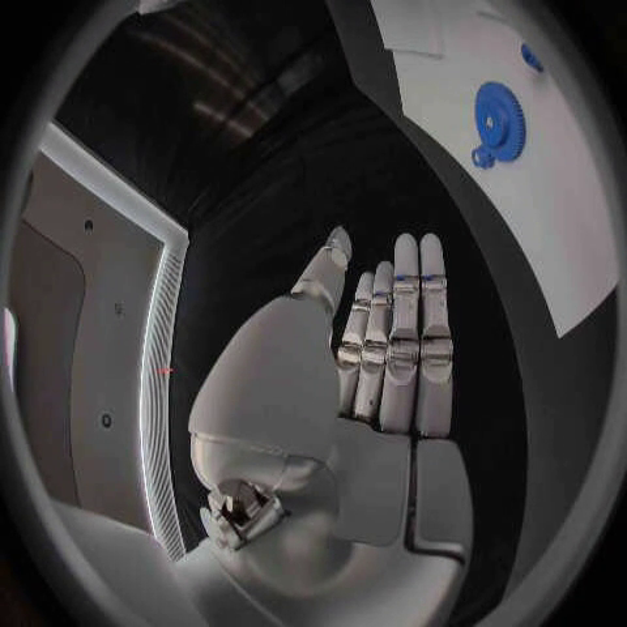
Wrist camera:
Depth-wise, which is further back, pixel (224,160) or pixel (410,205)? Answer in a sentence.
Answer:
Pixel (224,160) sits farther back.
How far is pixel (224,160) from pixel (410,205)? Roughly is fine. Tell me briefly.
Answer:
roughly 1275 mm
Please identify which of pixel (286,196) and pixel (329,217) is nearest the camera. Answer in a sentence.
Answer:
That would be pixel (329,217).
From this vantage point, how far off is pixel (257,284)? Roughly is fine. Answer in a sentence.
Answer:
It's roughly 802 mm from the lens.
